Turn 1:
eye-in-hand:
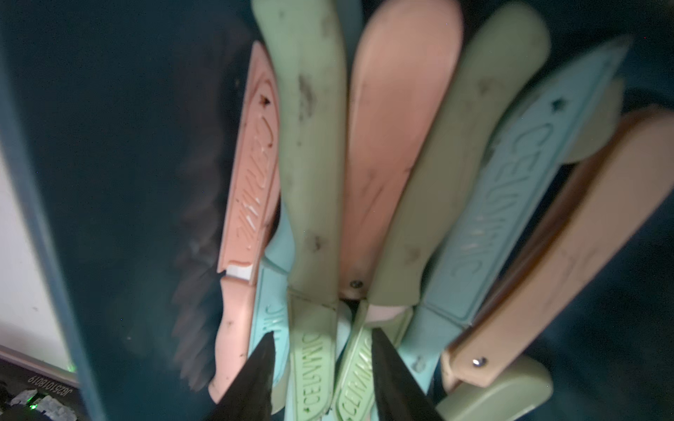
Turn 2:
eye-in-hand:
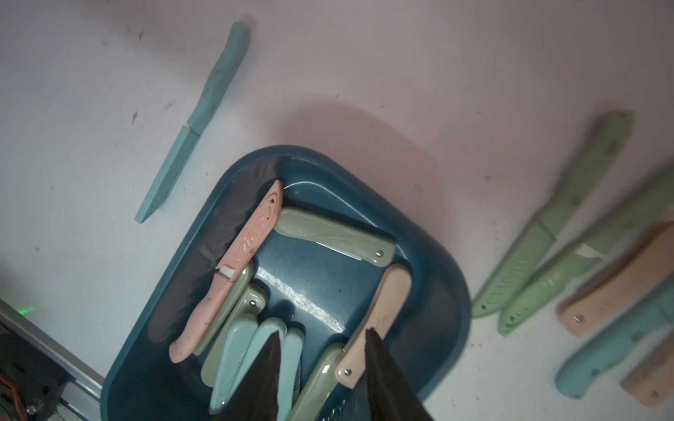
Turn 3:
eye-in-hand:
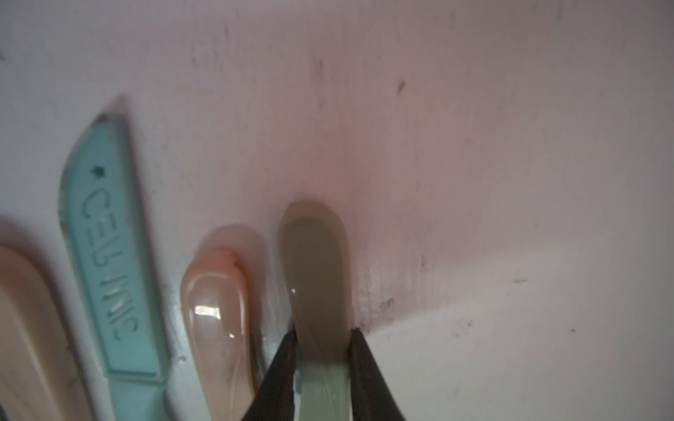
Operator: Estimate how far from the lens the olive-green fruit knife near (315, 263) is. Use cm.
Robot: about 7.9 centimeters
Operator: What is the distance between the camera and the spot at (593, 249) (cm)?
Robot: about 10.3 centimeters
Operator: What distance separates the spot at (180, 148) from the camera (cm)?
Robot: about 7.3 centimeters
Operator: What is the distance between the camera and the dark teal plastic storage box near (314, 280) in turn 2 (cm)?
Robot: about 20.6 centimeters
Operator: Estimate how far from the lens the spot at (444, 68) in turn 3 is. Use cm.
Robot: about 7.5 centimeters
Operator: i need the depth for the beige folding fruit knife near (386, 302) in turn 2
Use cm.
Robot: about 18.5 centimeters
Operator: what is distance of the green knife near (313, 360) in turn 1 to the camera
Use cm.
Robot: about 9.8 centimeters
